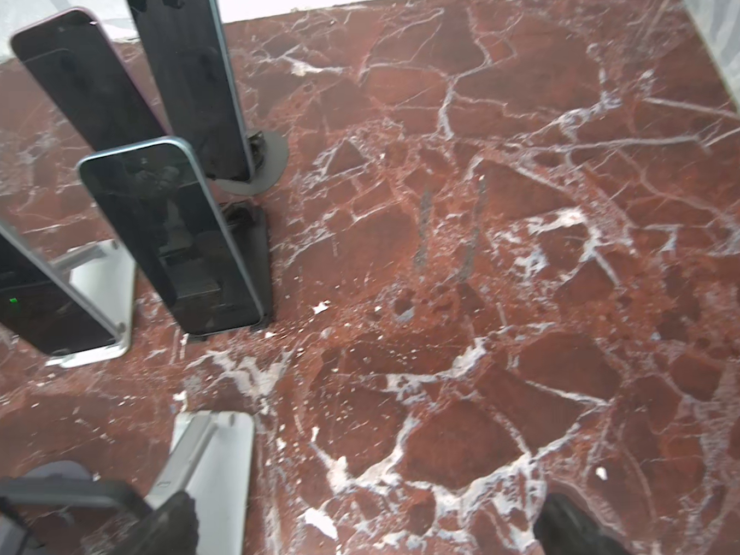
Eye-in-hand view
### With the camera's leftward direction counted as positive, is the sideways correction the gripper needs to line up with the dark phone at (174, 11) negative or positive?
positive

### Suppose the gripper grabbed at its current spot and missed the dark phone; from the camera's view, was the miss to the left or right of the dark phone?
right

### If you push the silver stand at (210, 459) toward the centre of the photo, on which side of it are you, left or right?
left

